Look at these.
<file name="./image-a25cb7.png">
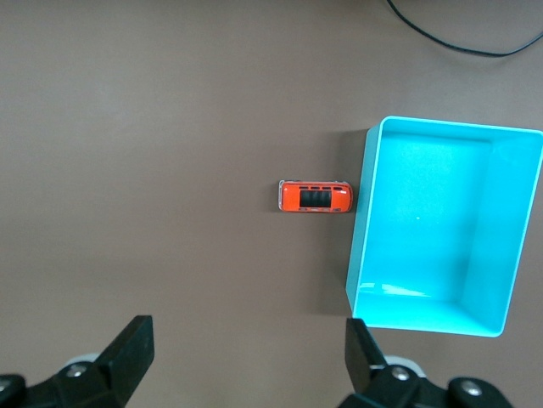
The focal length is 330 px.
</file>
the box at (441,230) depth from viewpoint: 59 centimetres.
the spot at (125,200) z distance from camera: 57 centimetres.
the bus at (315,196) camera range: 52 centimetres.
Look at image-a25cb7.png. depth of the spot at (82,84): 54 centimetres.
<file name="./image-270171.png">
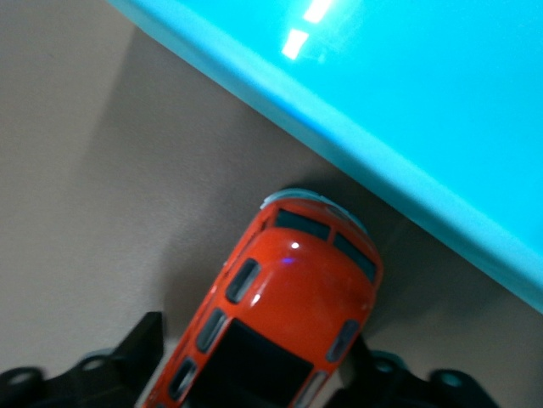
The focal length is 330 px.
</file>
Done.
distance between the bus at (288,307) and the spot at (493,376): 12 centimetres.
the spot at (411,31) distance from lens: 13 centimetres.
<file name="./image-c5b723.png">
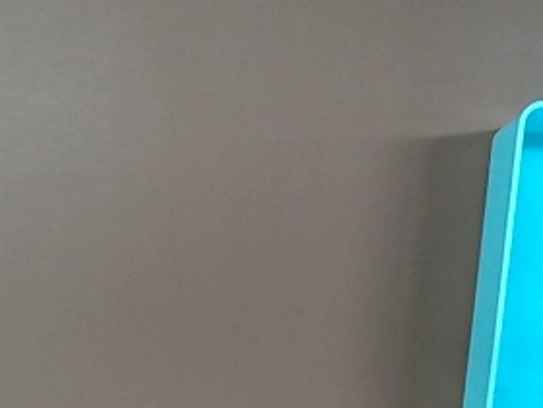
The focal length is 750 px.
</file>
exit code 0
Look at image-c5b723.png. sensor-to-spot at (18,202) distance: 57 centimetres.
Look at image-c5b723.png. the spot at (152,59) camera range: 56 centimetres.
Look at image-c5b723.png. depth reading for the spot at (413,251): 56 centimetres.
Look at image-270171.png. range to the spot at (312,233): 10 centimetres.
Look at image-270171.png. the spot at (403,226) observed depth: 14 centimetres.
